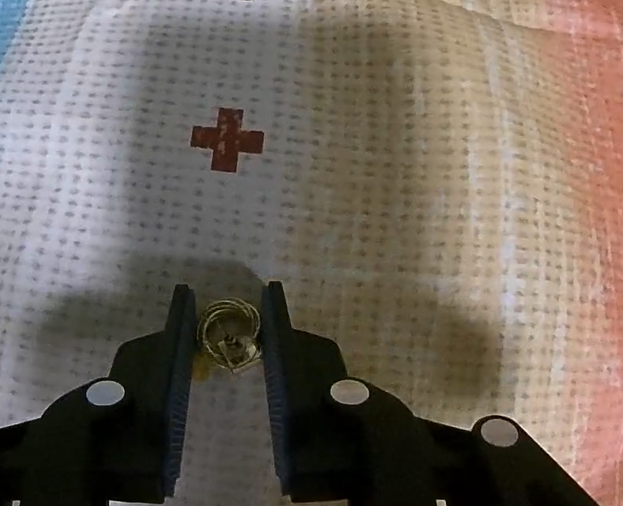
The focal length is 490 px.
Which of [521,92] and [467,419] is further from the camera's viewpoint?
[521,92]

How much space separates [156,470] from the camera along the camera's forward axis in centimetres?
6.8

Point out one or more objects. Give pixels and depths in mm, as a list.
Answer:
- red cross motif (228,139): 130 mm
- rug (394,143): 134 mm

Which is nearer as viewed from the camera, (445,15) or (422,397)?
(422,397)

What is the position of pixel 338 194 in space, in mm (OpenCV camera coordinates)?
(7, -15, 129)

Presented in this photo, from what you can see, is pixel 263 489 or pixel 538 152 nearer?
pixel 263 489

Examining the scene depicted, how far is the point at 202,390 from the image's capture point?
0.380 feet

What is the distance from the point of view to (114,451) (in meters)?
0.069

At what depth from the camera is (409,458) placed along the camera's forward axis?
6.8 centimetres

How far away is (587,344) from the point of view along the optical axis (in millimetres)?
127

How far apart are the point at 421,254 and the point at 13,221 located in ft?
0.377

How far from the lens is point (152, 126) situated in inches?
5.11

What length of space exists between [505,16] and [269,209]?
0.111 m

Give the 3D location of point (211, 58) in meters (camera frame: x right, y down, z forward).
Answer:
(-0.029, -0.058, 0.136)

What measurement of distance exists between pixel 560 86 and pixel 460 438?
125 millimetres

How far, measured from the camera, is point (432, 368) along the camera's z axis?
0.400 feet

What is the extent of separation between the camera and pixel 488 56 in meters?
0.143
